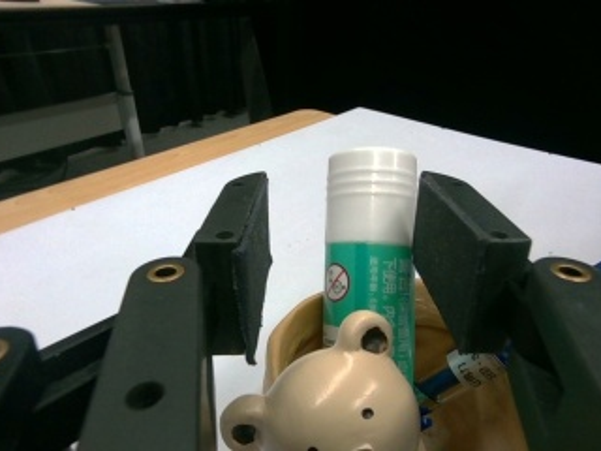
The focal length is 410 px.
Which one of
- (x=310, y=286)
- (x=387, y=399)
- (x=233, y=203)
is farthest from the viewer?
(x=310, y=286)

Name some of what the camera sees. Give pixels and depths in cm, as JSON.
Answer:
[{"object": "glue stick", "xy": [370, 233], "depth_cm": 10.7}]

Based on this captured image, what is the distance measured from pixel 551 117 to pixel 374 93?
1.575 ft

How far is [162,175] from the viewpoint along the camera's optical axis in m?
0.417

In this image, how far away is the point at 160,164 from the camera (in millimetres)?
443

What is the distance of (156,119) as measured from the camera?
225.9 cm

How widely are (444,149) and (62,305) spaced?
0.380 m

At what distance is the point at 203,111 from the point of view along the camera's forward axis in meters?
2.452

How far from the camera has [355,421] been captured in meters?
0.066

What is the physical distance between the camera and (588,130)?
73.0 centimetres

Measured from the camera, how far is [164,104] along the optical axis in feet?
7.402

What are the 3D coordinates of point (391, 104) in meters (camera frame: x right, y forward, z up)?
(0.246, 1.089, 0.326)

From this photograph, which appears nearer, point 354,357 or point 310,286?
point 354,357

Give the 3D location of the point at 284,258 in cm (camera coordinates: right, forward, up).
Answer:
(-1.0, 27.3, -2.2)

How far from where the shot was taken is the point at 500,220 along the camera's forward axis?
7.8 cm

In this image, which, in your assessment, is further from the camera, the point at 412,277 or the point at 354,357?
the point at 412,277

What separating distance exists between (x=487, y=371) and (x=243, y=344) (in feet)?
0.215

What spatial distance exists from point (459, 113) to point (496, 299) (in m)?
0.948
